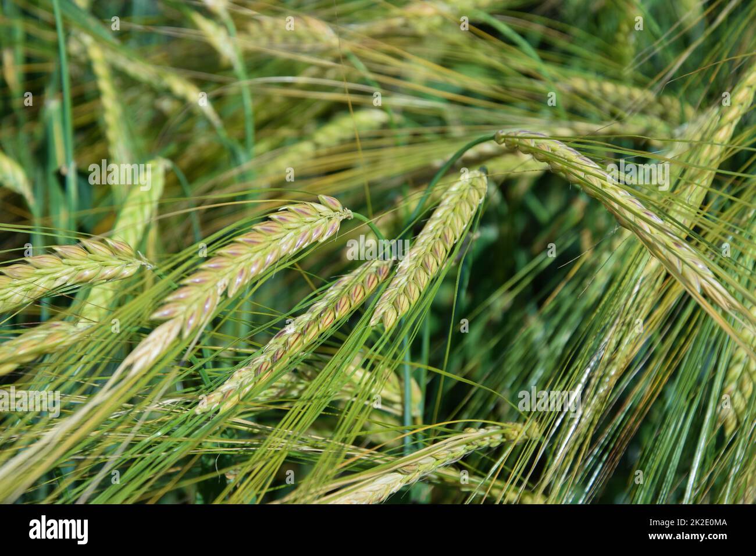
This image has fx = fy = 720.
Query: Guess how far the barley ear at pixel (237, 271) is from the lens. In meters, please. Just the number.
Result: 0.222
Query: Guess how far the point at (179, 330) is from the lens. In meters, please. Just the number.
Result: 0.204
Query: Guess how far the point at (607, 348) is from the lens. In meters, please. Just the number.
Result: 0.275
